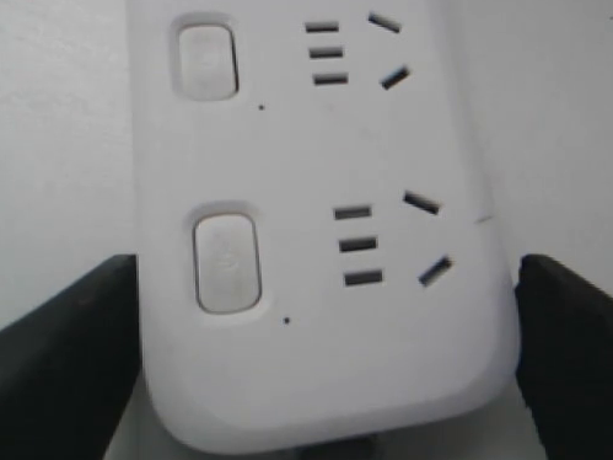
What's the range from the camera to the power strip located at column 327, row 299?
[A] 7 inches
[B] 11 inches
[C] 4 inches
[D] 17 inches
Answer: C
